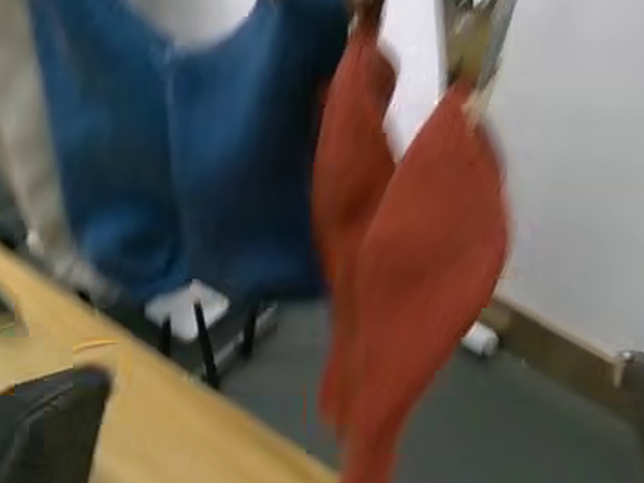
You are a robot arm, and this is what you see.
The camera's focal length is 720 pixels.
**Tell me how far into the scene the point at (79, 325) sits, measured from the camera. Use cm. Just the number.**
34.1

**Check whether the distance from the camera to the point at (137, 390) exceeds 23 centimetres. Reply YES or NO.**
YES

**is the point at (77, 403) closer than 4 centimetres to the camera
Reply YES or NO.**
NO

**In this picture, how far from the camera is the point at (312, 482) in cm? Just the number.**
29.1

